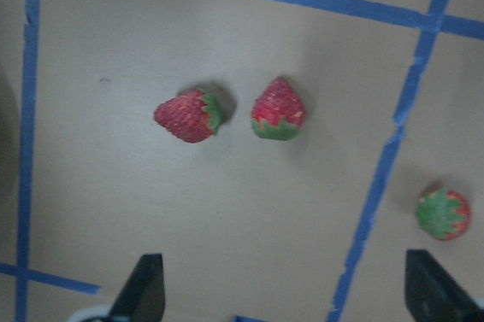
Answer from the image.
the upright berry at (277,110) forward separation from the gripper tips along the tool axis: 7cm.
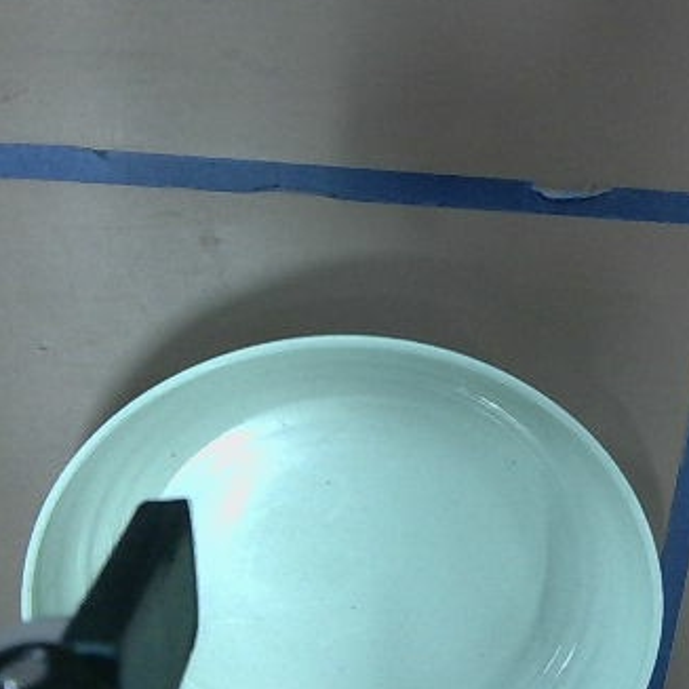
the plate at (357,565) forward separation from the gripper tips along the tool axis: 14cm.
